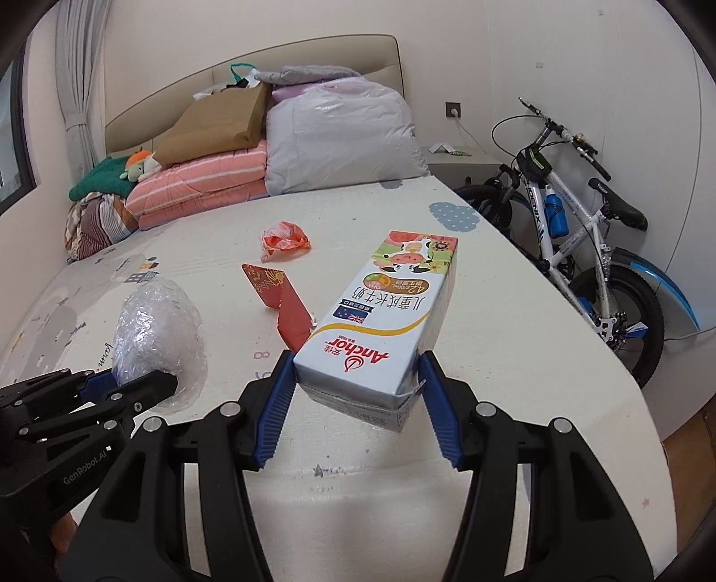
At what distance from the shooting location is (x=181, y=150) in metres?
0.709

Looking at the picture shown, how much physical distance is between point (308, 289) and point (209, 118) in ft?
2.558

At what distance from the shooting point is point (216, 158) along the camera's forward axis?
728 millimetres

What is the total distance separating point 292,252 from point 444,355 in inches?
13.47

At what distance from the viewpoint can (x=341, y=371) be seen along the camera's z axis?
10.2cm

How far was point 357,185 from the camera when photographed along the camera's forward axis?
2.632ft

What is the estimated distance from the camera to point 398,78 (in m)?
0.996

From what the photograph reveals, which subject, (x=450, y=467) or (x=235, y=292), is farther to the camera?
(x=235, y=292)

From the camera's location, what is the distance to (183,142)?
27.47 inches

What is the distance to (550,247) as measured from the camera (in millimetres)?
773

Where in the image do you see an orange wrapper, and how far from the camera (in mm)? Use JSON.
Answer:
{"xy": [284, 240], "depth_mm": 484}

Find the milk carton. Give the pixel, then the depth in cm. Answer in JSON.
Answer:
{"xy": [385, 314], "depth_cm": 12.3}

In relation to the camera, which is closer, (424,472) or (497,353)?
(424,472)

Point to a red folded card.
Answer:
(280, 305)

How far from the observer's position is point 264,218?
0.675 metres

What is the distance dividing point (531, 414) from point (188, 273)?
0.622 m

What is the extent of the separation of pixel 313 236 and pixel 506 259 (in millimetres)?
382

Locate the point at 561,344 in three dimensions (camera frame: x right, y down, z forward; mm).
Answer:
(254, 70, 270)

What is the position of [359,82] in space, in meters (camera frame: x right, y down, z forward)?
(0.005, -0.669, 0.717)

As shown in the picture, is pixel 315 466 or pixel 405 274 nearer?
pixel 405 274
